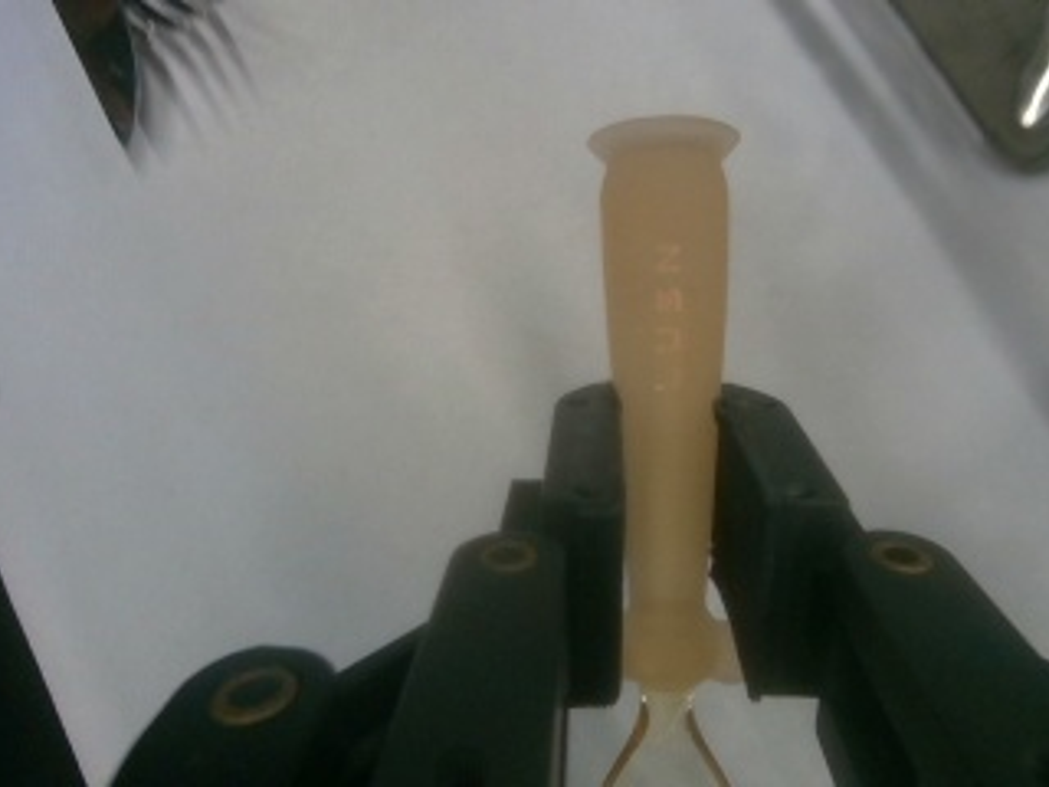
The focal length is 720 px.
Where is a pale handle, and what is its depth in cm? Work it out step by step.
Position in the image: (663, 155)
Edge pixels: (663, 119), (663, 690)
Size in the image = 690 − 119 = 571 px
Physical size ≈ 6.8 cm
Depth = focal length × physical size / size in the image = 720 × 6.8 / 571 = 8.6 cm
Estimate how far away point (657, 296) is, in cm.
8.0
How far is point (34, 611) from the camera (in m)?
0.154
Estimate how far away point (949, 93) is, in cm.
17.3
